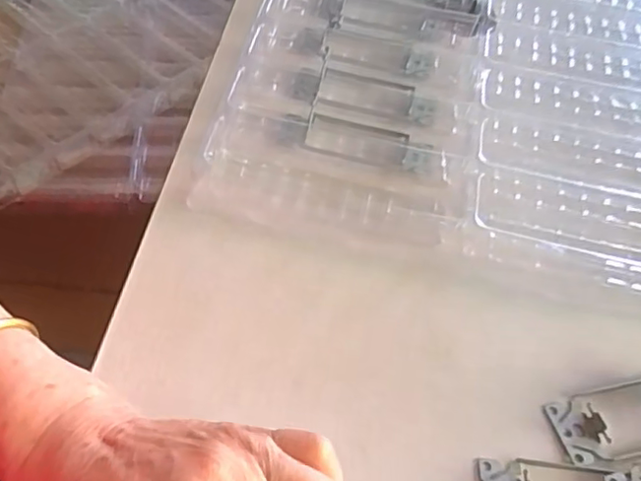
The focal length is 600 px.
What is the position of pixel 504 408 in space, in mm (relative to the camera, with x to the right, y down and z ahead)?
(96, 89, 325)

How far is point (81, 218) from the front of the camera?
65.9 centimetres

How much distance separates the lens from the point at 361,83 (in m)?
0.46

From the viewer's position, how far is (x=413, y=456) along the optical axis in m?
0.30

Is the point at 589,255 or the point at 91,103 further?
the point at 91,103

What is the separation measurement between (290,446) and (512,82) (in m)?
0.34

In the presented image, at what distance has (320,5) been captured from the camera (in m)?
0.52

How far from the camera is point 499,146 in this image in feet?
1.44

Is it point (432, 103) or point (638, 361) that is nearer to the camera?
point (638, 361)

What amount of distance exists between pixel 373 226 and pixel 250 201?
0.08 m

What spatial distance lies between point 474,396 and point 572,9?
0.36m

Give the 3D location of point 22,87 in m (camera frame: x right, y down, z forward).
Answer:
(-0.368, -0.189, 0.709)

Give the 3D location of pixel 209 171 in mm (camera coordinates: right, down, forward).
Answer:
(-75, -46, 398)

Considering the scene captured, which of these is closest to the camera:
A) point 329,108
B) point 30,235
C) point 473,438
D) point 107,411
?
point 107,411

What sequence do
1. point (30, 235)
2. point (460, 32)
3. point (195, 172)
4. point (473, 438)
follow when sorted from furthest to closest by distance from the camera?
1. point (30, 235)
2. point (460, 32)
3. point (195, 172)
4. point (473, 438)

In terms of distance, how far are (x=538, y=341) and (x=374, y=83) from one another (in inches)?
8.83

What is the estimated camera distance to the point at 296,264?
361 mm

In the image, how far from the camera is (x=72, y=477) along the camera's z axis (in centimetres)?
22.7

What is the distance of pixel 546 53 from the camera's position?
0.51 m

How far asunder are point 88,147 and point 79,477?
513mm

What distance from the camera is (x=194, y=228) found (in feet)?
1.21

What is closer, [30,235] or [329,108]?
[329,108]

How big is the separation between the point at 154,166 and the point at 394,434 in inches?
19.18
